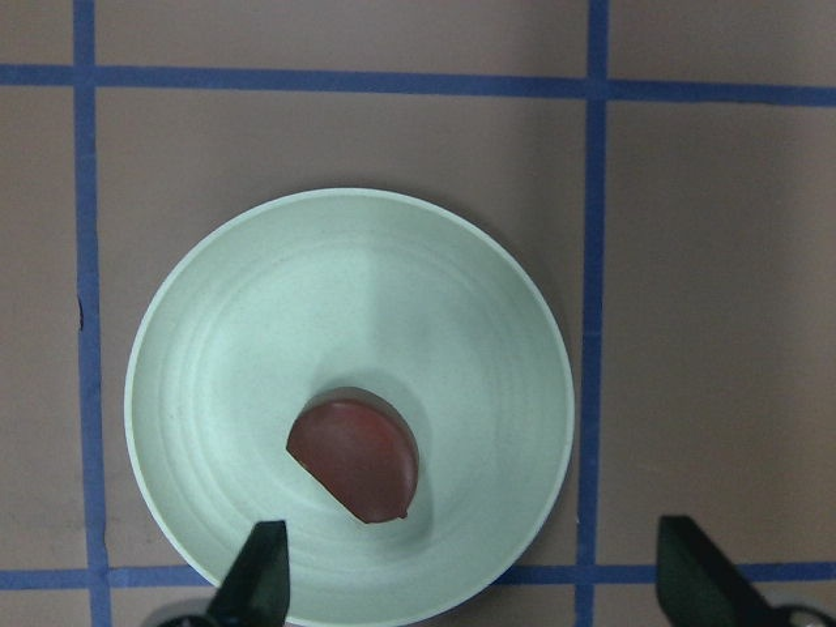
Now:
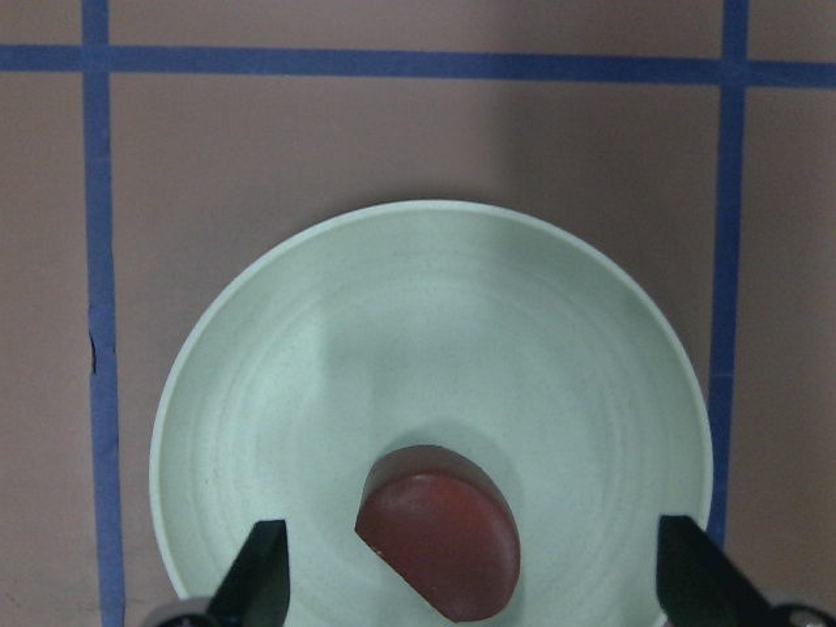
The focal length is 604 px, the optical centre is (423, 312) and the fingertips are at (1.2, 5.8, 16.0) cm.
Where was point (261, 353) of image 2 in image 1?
[216, 312]
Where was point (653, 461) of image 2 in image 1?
[533, 403]
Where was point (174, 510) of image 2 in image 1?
[145, 441]
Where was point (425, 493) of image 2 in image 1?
[339, 417]
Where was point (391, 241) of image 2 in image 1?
[318, 221]
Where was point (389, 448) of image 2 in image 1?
[320, 390]
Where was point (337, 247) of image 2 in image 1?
[275, 226]
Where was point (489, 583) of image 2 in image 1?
[393, 492]
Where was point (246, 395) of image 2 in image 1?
[204, 346]
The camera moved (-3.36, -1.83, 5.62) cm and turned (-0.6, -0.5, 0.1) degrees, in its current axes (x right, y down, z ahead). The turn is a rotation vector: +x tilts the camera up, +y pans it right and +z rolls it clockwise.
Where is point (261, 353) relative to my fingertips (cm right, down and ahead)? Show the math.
In image 1: (216, 312)
Lens distortion: small
With the camera's turn undone = (216, 312) rotated by (0.6, 0.5, -0.1) degrees = (222, 306)
Parallax in y = 306 − 353 = -47 px
Pixels from centre = 306 − 312 = -6 px
Depth = (focal length × move down − pixels from centre × move ahead) ÷ parallax = (604 × (-1.83) − (-6) × 5.62) ÷ (-47) = (-1105.32 − (-33.72)) ÷ (-47) = -1071.6 ÷ (-47) = 22.8 cm
Right of the camera = (x − centre x) × depth ÷ focal length = (261 − 423) × 22.8 ÷ 604 = -6.1 cm
Down from the camera = (y − centre y) × depth ÷ focal length = (353 − 312) × 22.8 ÷ 604 = 1.5 cm
From the fingertips = (right, down, depth) − fingertips = (-6.1, 1.5, 22.8) − (1.2, 5.8, 16.0) = (-7.3, -4.3, 6.8) cm
Would the fingertips close on that exact spot? no
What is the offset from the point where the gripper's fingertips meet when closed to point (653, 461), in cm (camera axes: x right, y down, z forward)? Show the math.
In image 1: (533, 403)
Lens distortion: small
With the camera's turn undone = (533, 403) rotated by (0.6, 0.5, -0.1) degrees = (538, 396)
Parallax in x = 538 − 653 = -115 px
Pixels from centre = 538 − 423 = 115 px
Depth = (focal length × move right − pixels from centre × move ahead) ÷ parallax = (604 × (-3.36) − 115 × 5.62) ÷ (-115) = (-2029.44 − 646.3) ÷ (-115) = -2675.74 ÷ (-115) = 23.3 cm
Right of the camera = (x − centre x) × depth ÷ focal length = (653 − 423) × 23.3 ÷ 604 = 8.9 cm
Down from the camera = (y − centre y) × depth ÷ focal length = (461 − 312) × 23.3 ÷ 604 = 5.7 cm
From the fingertips = (right, down, depth) − fingertips = (8.9, 5.7, 23.3) − (1.2, 5.8, 16.0) = (7.7, -0.1, 7.3) cm
Would the fingertips close on that exact spot? no
